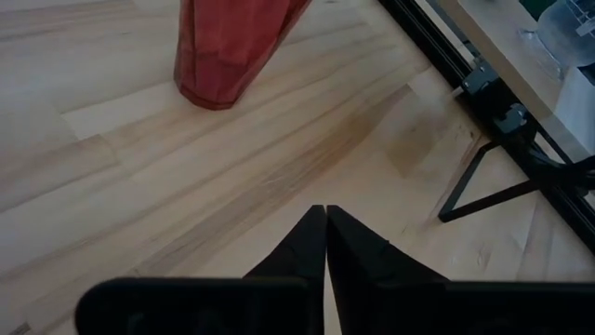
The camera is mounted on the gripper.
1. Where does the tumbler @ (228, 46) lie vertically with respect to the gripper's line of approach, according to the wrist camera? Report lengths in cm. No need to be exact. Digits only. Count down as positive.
-6
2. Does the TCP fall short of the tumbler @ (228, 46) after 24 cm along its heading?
no
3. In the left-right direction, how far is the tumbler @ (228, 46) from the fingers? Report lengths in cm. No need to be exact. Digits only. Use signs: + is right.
-6
